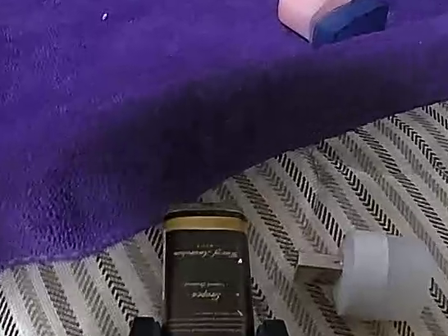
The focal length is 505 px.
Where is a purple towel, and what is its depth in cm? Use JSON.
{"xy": [50, 64], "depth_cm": 17.4}
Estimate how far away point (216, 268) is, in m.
0.127
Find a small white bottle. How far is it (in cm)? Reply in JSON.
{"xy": [383, 275], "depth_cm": 11.6}
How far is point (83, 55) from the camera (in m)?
0.177
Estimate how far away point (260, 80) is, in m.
0.128
